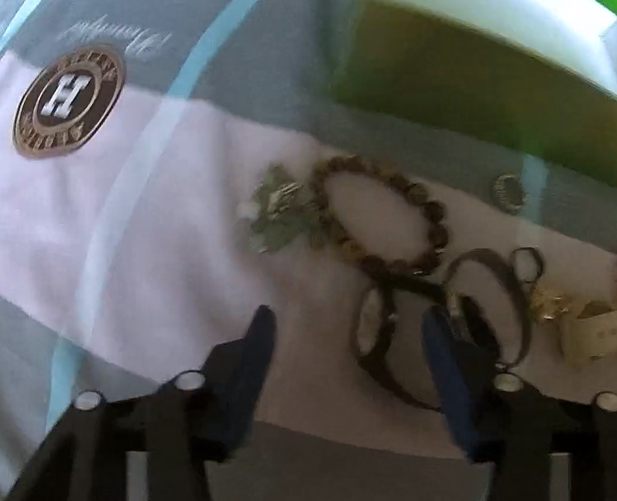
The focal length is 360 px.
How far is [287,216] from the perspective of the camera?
0.512 ft

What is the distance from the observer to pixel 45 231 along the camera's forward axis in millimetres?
144

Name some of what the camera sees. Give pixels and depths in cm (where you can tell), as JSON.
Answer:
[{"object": "empty green box", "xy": [511, 96], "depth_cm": 13.9}, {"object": "black watch", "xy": [383, 336]}, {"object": "brown bead bracelet", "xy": [383, 219]}]

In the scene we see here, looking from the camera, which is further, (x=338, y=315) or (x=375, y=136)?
(x=375, y=136)

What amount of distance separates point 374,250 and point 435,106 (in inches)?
3.11

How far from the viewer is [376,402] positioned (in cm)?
14.1

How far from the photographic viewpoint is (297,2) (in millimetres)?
190

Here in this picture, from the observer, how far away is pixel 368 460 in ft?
0.439

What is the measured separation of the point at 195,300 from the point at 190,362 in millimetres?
26

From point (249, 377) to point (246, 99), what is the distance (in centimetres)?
13.6

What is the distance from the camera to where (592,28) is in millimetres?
225

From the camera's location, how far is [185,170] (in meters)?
0.157

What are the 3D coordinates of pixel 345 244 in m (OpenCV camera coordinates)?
(0.016, -0.002, 0.153)

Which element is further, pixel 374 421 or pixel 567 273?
pixel 567 273

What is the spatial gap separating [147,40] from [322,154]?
13.2cm

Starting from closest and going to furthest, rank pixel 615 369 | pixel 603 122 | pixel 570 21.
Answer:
pixel 603 122, pixel 615 369, pixel 570 21

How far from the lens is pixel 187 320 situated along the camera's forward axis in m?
0.142

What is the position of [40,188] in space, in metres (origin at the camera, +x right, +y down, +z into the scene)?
(-0.142, -0.028, 0.148)
